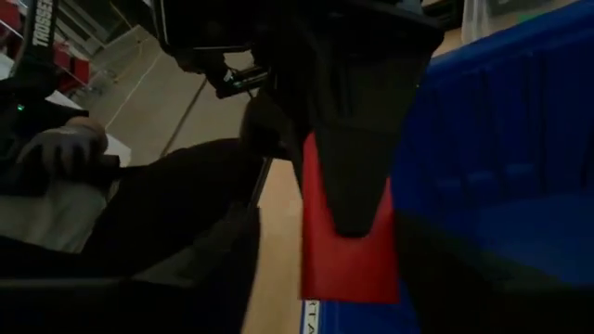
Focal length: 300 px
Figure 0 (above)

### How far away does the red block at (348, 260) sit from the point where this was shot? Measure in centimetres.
around 9.4cm

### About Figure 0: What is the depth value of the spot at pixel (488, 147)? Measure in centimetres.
around 26.5cm

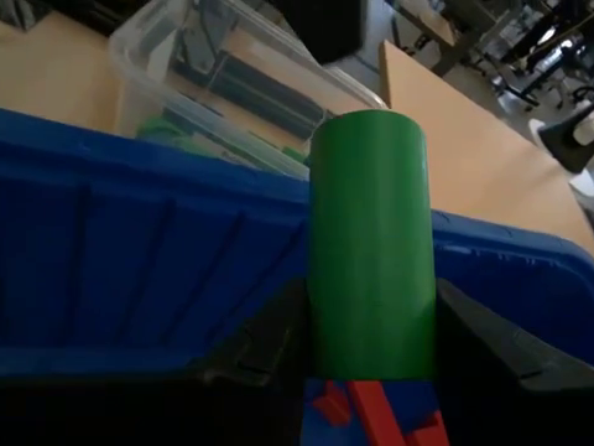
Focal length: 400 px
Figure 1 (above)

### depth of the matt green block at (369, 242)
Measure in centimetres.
around 8.5cm

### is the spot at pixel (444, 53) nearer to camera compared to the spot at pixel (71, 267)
no

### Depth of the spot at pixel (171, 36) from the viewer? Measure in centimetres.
around 40.4cm

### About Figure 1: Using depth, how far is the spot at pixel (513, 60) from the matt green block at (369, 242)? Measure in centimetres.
around 469.8cm

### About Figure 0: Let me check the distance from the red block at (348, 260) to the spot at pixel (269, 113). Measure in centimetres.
around 8.2cm

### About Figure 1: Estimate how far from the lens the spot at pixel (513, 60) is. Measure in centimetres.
around 389.7cm

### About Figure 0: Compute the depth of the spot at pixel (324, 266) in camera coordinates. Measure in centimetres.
around 9.2cm

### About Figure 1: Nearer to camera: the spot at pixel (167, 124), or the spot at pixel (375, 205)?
the spot at pixel (375, 205)

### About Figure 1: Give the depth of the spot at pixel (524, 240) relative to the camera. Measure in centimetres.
around 27.5cm

